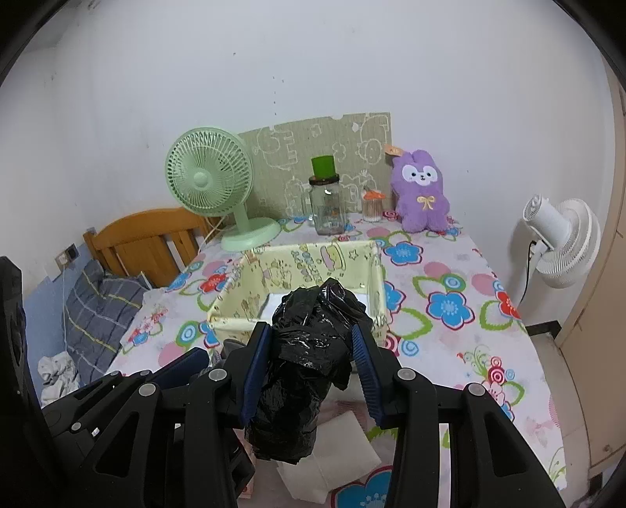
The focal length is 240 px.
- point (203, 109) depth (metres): 0.554
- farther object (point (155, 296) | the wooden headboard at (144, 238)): wooden headboard at (144, 238)
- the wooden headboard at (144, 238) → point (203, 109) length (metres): 0.585
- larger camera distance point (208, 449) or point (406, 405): point (406, 405)
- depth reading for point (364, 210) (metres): 0.603
